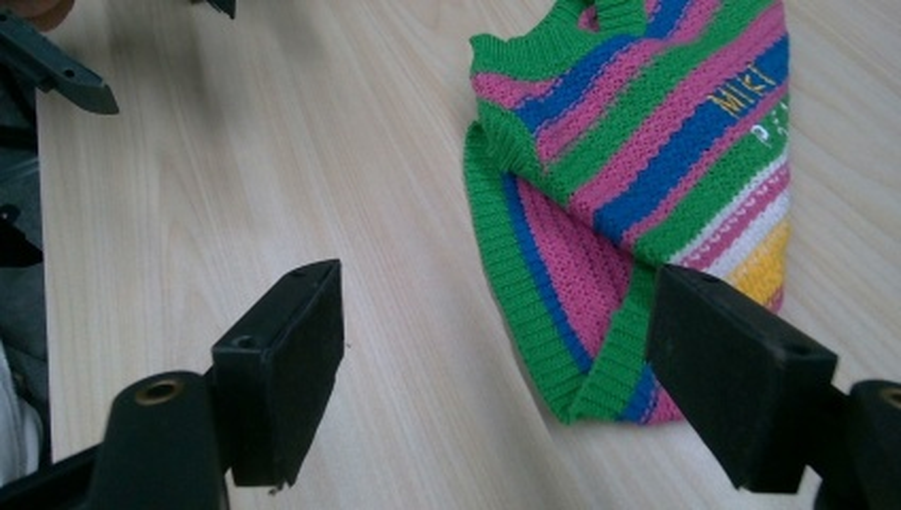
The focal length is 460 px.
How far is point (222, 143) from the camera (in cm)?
25.1
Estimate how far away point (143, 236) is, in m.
0.232
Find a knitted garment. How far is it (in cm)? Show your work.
Position in the image: (627, 171)
Opposite edges: (472, 211), (785, 211)
Size in the image = 785 - 472 = 313 px
Real size ≈ 12.0 cm
Depth = focal length * real size / size in the image = 460 * 12.0 / 313 = 17.6 cm
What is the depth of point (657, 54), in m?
0.198
